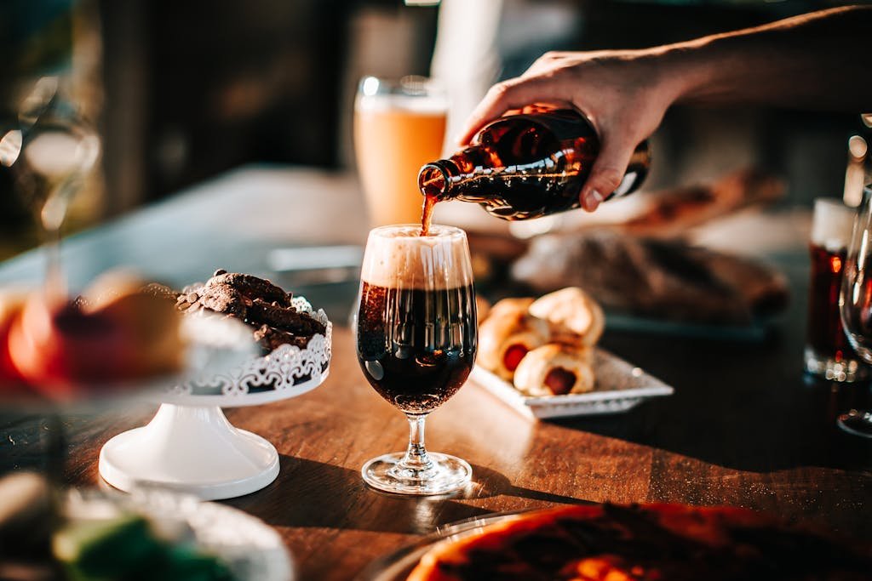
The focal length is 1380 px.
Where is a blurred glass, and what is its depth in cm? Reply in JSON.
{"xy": [826, 295], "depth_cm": 107.0}
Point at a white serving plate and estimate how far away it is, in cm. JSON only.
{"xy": [596, 401], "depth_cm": 95.5}
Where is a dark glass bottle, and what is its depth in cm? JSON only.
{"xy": [528, 166], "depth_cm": 92.5}
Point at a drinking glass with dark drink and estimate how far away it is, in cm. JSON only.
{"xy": [416, 345], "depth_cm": 81.7}
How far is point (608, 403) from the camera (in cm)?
96.1
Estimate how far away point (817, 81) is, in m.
1.039
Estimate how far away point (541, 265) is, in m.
1.302
